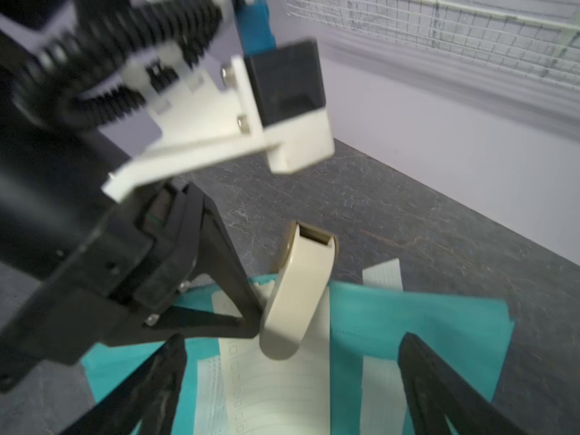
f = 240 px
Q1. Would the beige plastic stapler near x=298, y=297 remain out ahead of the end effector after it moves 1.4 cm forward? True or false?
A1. True

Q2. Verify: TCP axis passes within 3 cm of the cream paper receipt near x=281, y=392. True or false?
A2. False

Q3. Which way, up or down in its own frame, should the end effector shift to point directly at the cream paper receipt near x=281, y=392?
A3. Down

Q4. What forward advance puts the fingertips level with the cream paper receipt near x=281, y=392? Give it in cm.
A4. 2.1 cm

